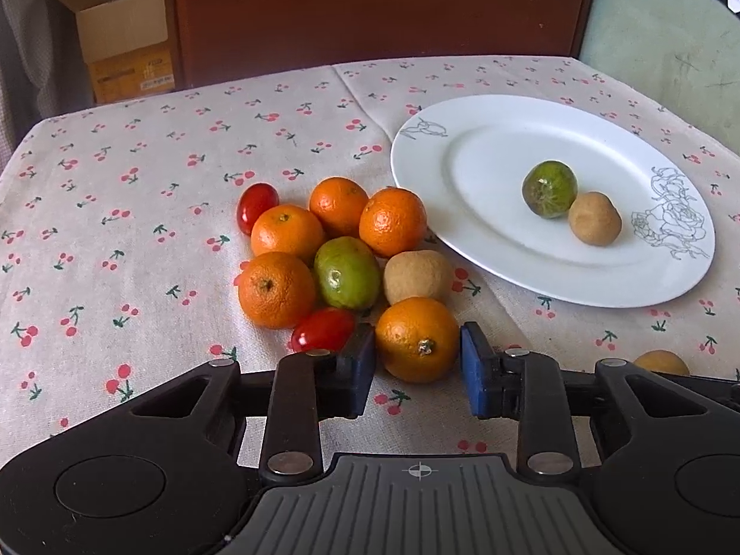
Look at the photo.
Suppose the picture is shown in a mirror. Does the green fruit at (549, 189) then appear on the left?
yes
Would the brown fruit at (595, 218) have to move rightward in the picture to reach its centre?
no
